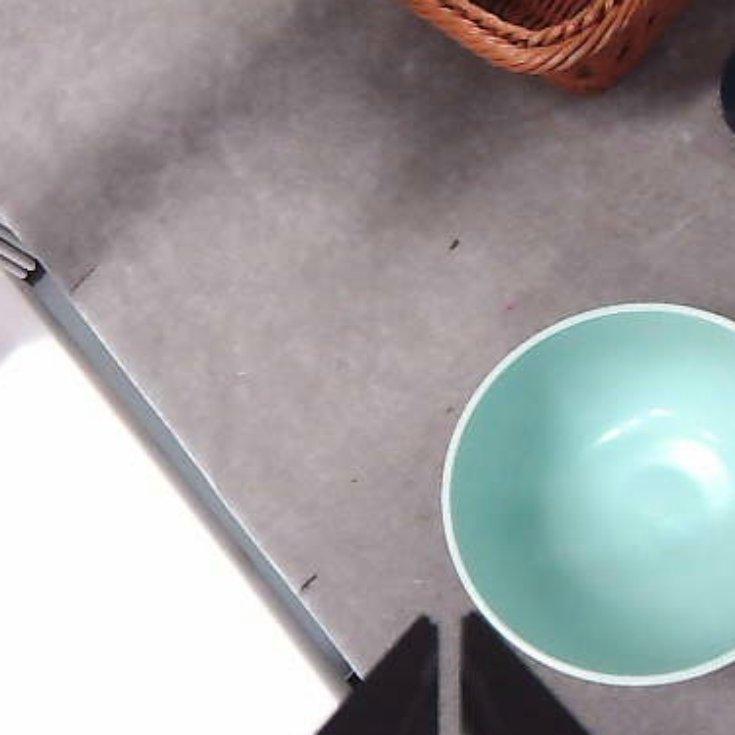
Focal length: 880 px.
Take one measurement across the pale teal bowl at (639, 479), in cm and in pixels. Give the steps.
True size ≈ 12.2 cm
Edge pixels: (640, 304), (640, 683)
Size in pixels = 683 − 304 = 379 px
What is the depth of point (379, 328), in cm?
38.7
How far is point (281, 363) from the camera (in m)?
0.400
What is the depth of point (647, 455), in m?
0.324
